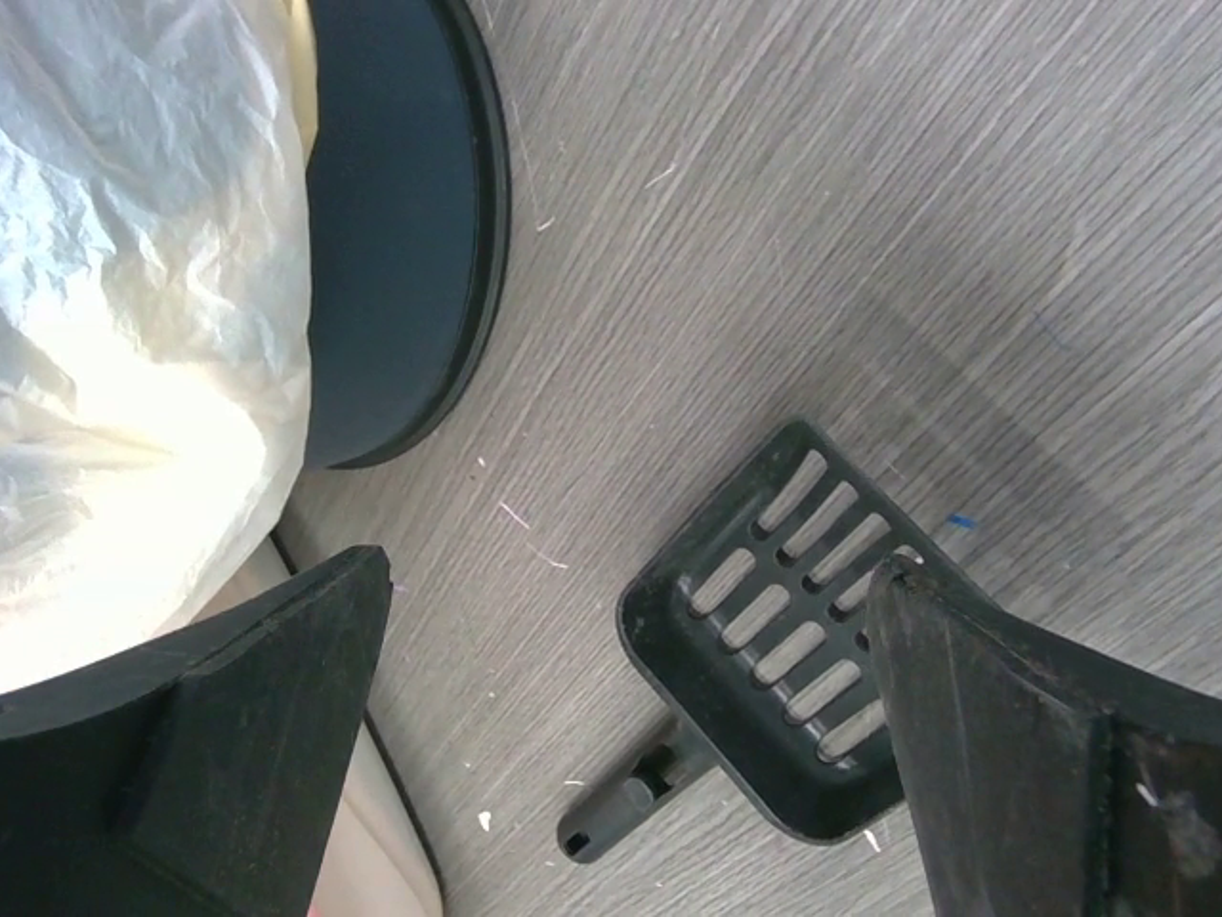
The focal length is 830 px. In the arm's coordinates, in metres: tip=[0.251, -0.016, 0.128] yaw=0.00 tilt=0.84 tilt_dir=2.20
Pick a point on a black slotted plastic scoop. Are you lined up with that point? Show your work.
Black slotted plastic scoop: pixel (741, 602)
Spot straight below the gripper: (845, 453)
Offset right in the image ≈ -0.033 m
Offset up in the image ≈ -0.055 m
Image right, in the arm's axes = (cos(yaw), sin(yaw)) = (cos(0.00), sin(0.00)) = (1.000, 0.000)
Image up, in the arm's axes = (-sin(yaw), cos(yaw)) = (0.000, 1.000)
Move = offset right × image right + offset up × image up = -0.033 × (1.000, 0.000) + (-0.055) × (0.000, 1.000) = (-0.033, -0.055) m
Target = tip + move = (0.251, -0.016) + (-0.033, -0.055) = (0.218, -0.071) m
Length of the move = √((-0.033)² + (-0.055)²) = 0.064 m
Lined up (within 0.02 m)? 0.064 ≥ 0.02, so no
